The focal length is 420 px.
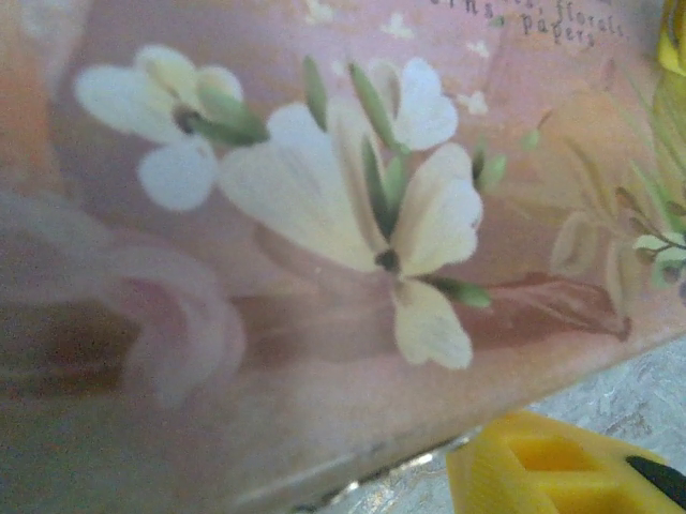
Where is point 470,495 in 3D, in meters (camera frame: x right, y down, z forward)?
(0.021, 0.042, 0.073)

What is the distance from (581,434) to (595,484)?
0.54 inches

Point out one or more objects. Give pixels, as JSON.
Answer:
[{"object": "box", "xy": [323, 214]}]

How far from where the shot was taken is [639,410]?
0.620 feet

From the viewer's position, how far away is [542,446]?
7.0cm

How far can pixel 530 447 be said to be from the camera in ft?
0.23

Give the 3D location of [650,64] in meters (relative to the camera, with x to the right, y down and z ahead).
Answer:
(0.054, -0.034, 0.074)

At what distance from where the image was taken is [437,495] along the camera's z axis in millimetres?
130

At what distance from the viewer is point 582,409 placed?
6.73 inches

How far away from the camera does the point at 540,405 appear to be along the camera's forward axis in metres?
0.16

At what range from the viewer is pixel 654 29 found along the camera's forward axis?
7.7cm

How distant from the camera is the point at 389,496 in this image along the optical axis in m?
0.12
